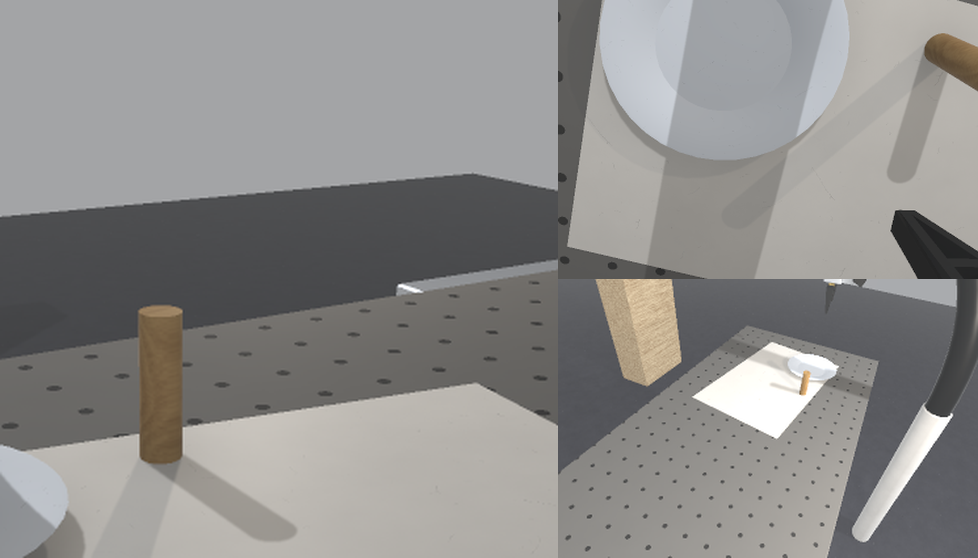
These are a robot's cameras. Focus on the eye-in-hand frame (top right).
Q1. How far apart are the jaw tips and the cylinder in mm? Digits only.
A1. 228

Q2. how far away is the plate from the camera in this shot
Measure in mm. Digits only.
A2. 315

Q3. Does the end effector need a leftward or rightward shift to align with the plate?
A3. right

